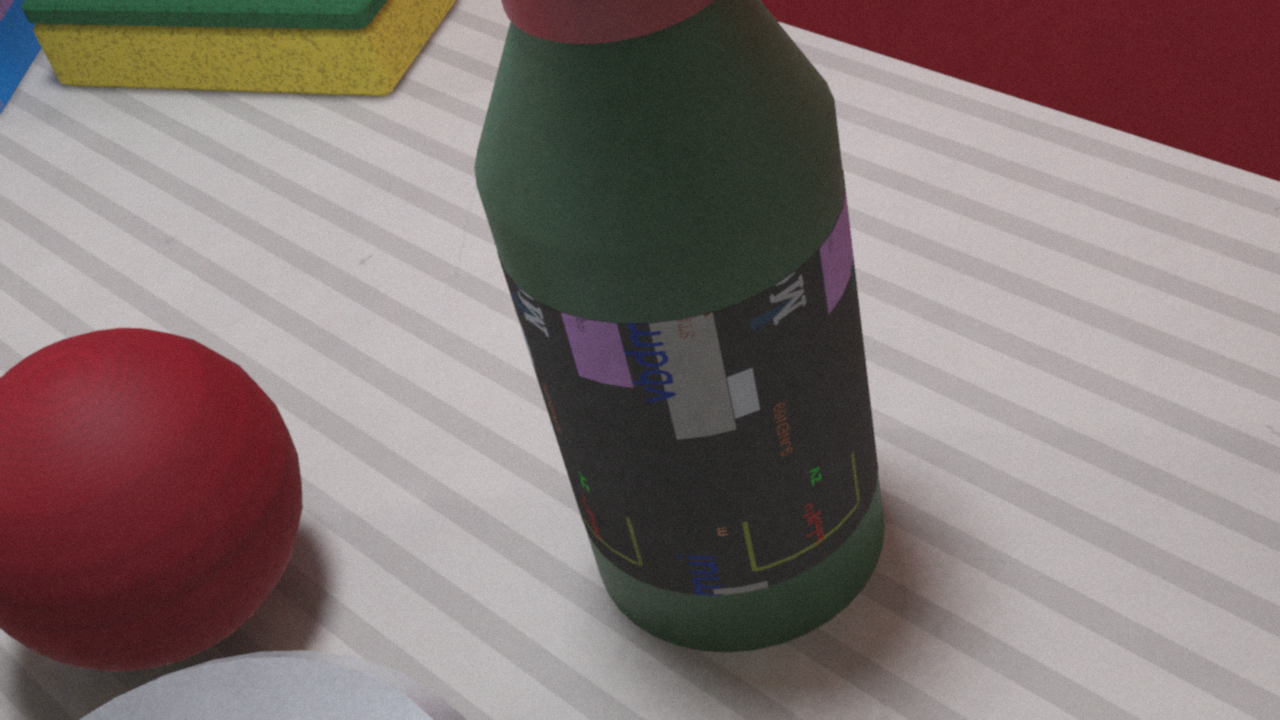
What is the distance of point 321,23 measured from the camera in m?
0.379

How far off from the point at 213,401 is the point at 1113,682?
0.145 metres

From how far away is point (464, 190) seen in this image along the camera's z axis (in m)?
0.356

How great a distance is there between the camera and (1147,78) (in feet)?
1.606

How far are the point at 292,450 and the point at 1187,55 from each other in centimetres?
32.7

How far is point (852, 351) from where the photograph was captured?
0.226 meters

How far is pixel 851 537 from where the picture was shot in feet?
0.803

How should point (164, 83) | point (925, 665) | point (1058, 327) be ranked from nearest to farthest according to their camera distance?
point (925, 665), point (1058, 327), point (164, 83)

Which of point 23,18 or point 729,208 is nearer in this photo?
point 729,208

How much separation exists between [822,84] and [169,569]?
122 mm

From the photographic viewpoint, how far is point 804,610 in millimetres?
246

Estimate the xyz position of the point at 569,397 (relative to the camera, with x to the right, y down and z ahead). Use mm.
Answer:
(-10, 5, 221)

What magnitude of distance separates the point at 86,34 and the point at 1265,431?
30.4cm

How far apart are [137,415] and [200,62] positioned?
18.8 centimetres

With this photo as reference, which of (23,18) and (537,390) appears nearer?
(537,390)

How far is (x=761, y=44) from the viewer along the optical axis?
195mm

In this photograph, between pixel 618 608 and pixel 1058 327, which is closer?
pixel 618 608

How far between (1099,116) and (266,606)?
0.344m

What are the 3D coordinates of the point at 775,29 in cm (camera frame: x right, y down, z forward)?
(1.7, -4.2, 20.0)

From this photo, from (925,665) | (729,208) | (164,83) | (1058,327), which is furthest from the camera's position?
(164,83)

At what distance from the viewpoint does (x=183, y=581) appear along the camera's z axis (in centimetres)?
23.9

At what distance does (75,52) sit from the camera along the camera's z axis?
413mm

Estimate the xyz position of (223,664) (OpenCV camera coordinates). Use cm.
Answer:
(-5.9, 4.3, 22.2)
